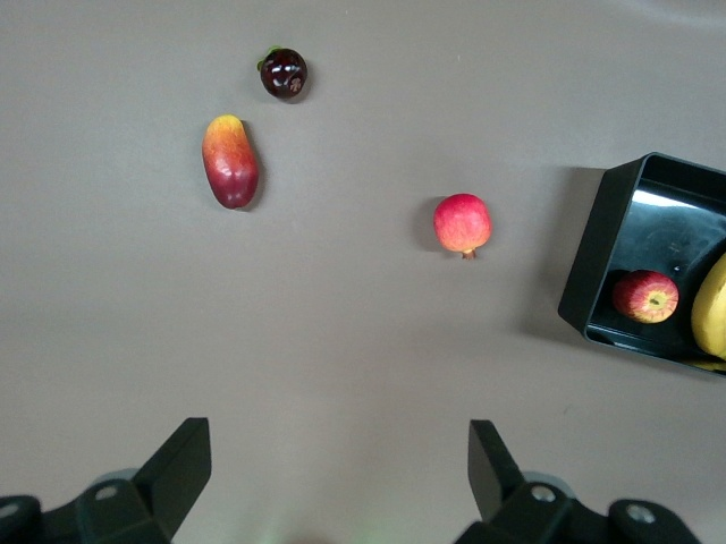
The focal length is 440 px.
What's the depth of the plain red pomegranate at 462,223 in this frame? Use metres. 0.559 m.
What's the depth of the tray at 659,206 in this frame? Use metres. 0.627 m.
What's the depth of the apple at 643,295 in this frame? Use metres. 0.578 m.
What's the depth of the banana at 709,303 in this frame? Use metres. 0.612 m.
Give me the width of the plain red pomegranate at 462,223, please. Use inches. 3.0 in.
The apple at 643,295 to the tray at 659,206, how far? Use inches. 5.7 in.
